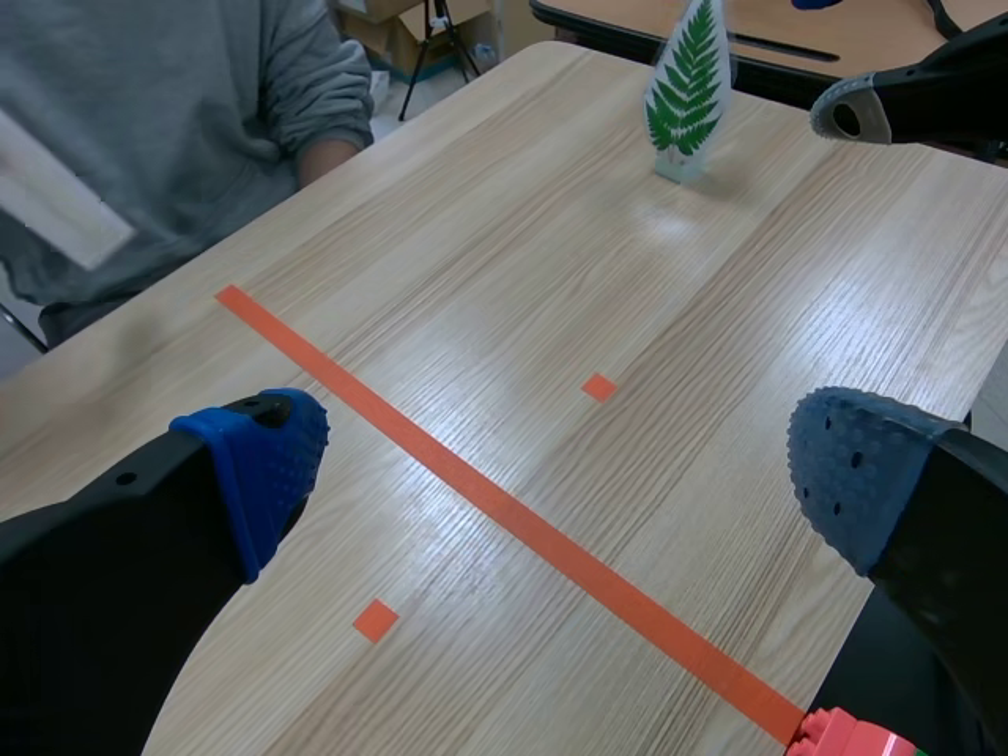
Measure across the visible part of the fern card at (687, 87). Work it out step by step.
Real span ≈ 7.6 cm
Edge pixels: (652, 75), (730, 102)
Span in pixels = √((730 - 652)² + (102 - 75)²) = 83 px
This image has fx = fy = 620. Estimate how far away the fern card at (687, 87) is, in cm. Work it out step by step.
Distance = focal length · real span / span in pixels = 620 · 7.6 / 83 = 56.8 cm
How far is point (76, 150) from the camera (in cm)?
63.3
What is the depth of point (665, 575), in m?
0.36
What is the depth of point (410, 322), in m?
0.51
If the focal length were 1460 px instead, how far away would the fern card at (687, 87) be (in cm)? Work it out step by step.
Distance = focal length · real span / span in pixels = 1460 · 7.6 / 83 = 133.7 cm
